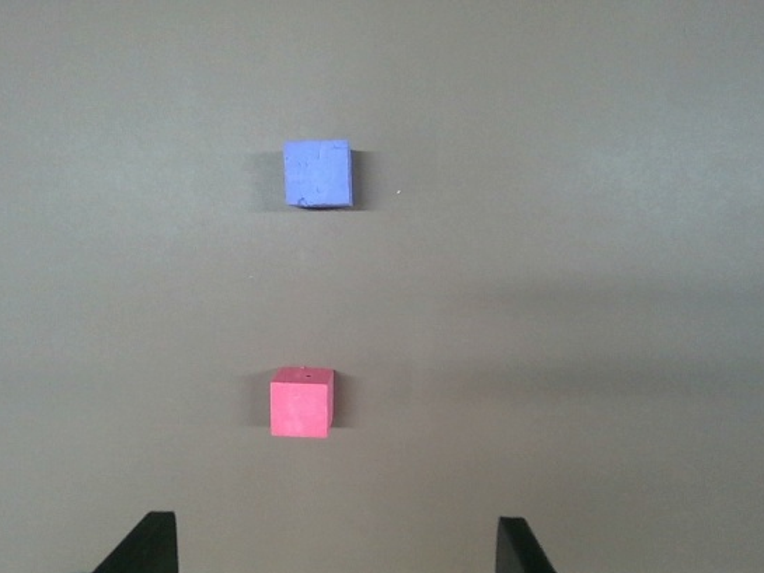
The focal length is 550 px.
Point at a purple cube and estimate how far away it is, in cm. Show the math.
Location: (316, 164)
Endpoints: (318, 140), (318, 208)
Apparent size = 208 - 140 = 68 px
Physical size: about 6.2 cm
Depth = focal length * physical size / apparent size = 550 * 6.2 / 68 = 50.1 cm
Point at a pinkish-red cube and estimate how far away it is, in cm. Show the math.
Location: (300, 388)
Endpoints: (302, 367), (302, 436)
Apparent size = 436 - 367 = 69 px
Physical size: about 7.5 cm
Depth = focal length * physical size / apparent size = 550 * 7.5 / 69 = 59.8 cm
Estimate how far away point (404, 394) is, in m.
0.62
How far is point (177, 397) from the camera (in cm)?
62.4
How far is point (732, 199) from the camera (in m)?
0.56
